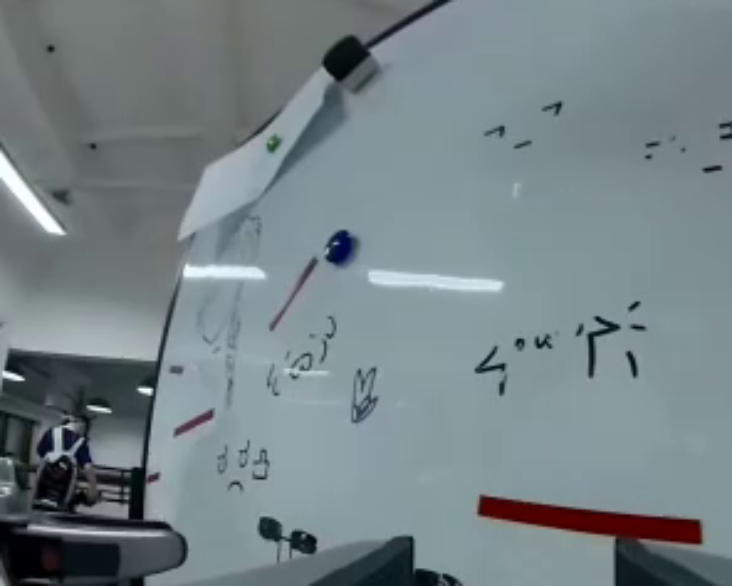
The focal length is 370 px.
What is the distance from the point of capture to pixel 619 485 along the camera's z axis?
117mm

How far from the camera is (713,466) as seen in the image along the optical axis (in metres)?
0.09

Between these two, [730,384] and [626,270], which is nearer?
[730,384]

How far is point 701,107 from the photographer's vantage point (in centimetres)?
15.2

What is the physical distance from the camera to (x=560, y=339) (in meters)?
0.16

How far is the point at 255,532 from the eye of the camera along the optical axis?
28.9cm

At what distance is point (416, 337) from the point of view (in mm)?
235

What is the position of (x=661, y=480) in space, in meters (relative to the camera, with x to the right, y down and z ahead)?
(0.114, 0.076, 0.105)

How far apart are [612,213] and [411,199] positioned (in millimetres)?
160

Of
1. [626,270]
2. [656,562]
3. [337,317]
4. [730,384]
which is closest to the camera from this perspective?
[656,562]

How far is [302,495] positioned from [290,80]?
10.335 ft

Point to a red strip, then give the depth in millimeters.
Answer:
(587,522), 120 millimeters

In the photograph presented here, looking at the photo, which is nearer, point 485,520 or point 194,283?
point 485,520

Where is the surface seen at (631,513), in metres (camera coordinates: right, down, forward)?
(0.103, 0.091, 0.108)

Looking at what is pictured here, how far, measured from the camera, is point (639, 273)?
0.481 ft

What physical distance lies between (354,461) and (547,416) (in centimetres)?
13.3

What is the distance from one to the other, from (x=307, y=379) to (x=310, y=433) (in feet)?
0.14

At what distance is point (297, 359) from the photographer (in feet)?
1.06
